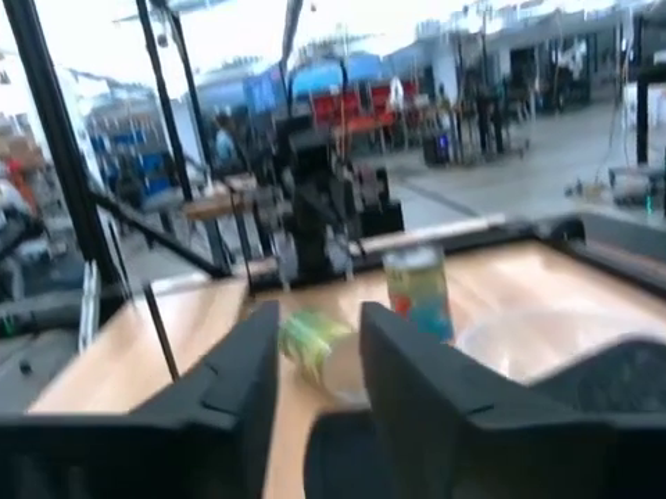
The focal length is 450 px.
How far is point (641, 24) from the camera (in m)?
3.38
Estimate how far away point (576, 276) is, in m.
0.58
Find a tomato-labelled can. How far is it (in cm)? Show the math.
Pixel: (412, 264)
Opposite edges: (390, 300), (445, 293)
Apparent span = √((445 − 390)² + (300 − 293)²) = 55 px
Actual span ≈ 5.9 cm
Depth = focal length × actual span / apparent span = 450 × 5.9 / 55 = 48.3 cm
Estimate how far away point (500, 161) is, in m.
5.17
